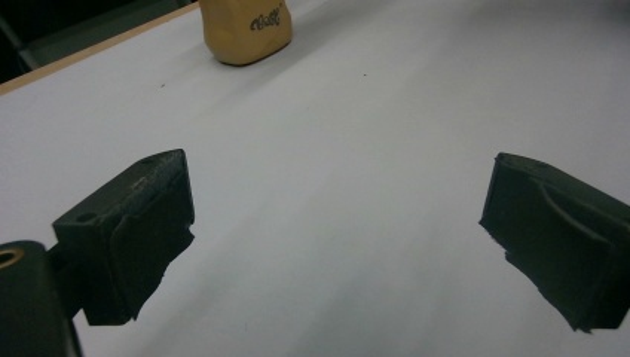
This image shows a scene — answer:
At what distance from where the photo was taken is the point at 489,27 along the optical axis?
299 mm

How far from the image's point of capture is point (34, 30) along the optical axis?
127.9 cm

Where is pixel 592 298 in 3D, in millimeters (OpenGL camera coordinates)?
(53, -23, -61)

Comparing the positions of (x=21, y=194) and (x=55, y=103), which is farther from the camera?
(x=55, y=103)

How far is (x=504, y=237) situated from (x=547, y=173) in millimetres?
19

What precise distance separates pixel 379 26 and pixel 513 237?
0.990 ft

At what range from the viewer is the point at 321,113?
0.764 feet

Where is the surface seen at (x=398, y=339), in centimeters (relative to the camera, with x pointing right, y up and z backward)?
(3.2, -6.2, -12.3)

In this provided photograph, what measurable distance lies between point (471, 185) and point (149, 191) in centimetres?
15.6

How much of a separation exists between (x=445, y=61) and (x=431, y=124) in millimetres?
86

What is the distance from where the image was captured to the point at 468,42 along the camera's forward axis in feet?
0.932

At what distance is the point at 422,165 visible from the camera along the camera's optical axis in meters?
0.186

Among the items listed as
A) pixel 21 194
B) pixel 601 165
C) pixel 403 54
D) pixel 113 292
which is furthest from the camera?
pixel 403 54

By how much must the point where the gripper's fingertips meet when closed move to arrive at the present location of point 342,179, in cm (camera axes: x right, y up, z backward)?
(0.6, 0.2, -7.4)

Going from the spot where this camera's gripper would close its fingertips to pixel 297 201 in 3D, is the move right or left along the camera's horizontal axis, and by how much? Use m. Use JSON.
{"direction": "left", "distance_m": 0.019}

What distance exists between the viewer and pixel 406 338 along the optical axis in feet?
0.405

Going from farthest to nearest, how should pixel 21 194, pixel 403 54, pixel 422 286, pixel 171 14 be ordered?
pixel 171 14 → pixel 403 54 → pixel 21 194 → pixel 422 286

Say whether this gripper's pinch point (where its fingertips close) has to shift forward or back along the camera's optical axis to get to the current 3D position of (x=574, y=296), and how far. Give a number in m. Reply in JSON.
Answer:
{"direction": "back", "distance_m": 0.046}

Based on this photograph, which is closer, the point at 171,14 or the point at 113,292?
the point at 113,292

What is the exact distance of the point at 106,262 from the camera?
0.063 m

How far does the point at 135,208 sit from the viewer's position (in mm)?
70

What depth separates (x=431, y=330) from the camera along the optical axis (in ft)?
0.407

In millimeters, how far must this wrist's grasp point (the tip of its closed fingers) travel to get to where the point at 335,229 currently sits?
56

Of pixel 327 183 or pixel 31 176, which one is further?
pixel 31 176

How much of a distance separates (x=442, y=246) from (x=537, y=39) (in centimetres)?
23.7

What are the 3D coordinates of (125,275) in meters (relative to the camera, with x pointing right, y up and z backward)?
(-0.040, -0.020, -0.067)

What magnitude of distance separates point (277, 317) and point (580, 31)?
336mm
